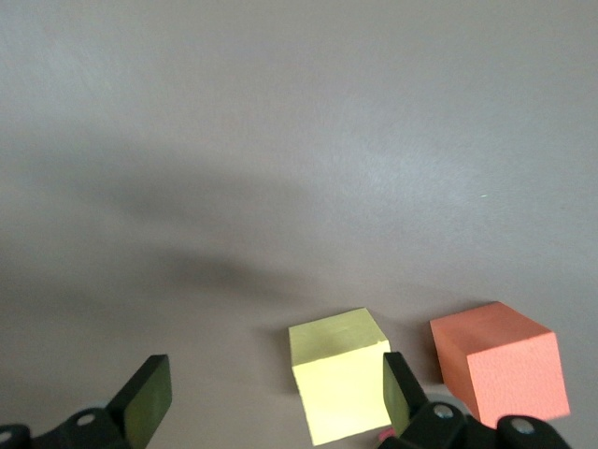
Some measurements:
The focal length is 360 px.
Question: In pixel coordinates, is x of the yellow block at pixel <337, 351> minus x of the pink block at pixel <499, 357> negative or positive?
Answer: negative

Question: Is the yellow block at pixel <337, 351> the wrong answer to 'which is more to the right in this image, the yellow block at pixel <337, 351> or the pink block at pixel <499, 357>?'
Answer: yes

